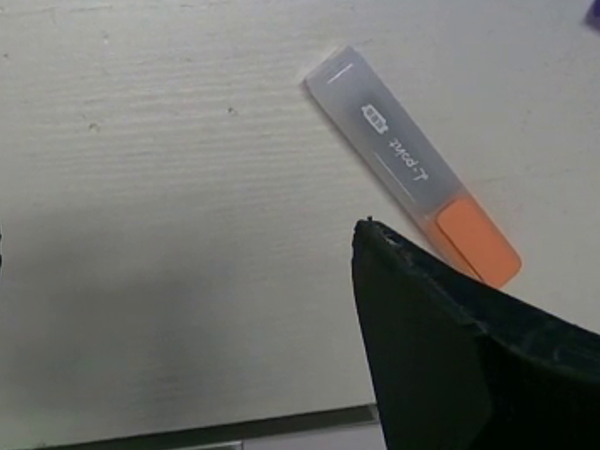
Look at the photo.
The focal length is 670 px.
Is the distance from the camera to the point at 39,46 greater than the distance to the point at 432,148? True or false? False
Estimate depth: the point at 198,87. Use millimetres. 253 millimeters
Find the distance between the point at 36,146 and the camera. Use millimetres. 245 millimeters
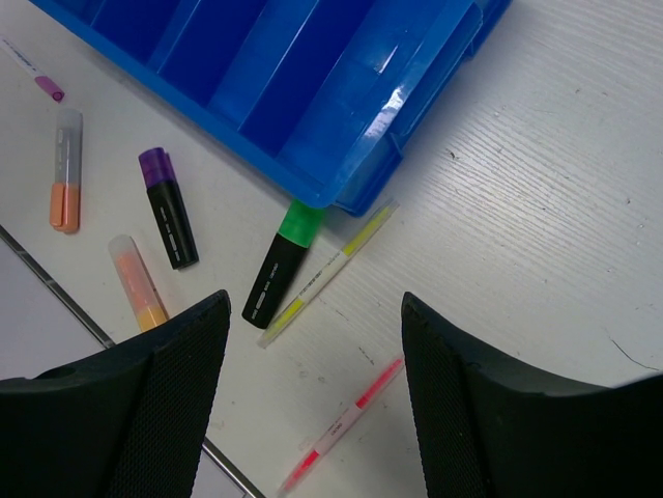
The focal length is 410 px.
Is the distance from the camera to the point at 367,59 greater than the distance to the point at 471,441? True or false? True
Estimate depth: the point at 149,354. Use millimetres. 88 millimeters
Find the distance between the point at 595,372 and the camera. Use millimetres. 246 millimeters
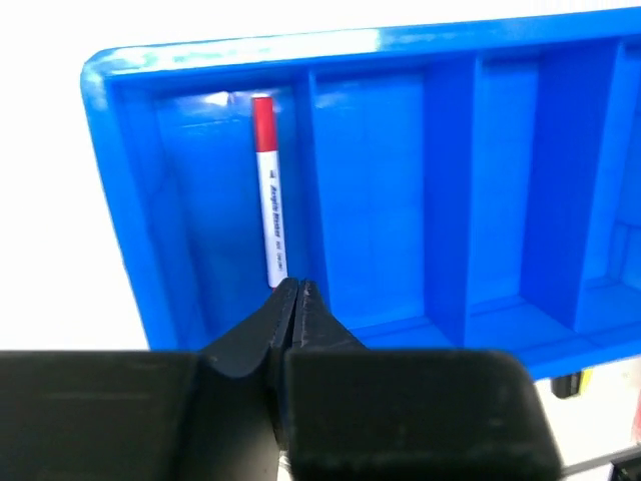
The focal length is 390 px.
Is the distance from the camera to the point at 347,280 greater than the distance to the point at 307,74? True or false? True
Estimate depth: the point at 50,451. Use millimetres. 30 millimeters
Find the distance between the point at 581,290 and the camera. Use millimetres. 253 millimeters
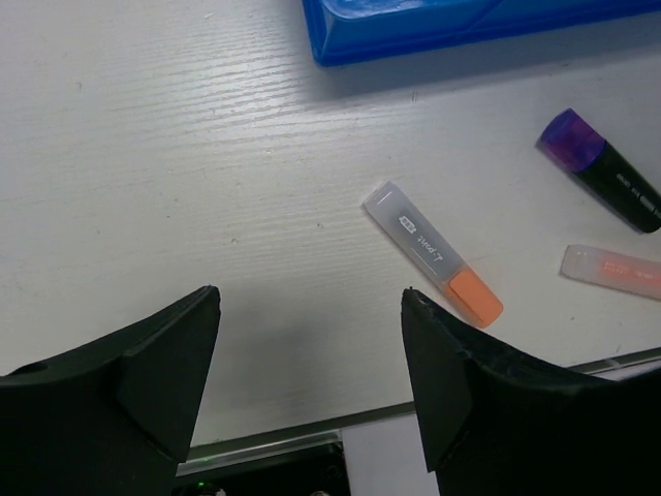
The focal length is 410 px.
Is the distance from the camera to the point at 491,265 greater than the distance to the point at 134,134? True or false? True
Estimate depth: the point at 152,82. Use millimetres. 233 millimeters
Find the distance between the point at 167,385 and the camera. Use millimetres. 105 millimeters
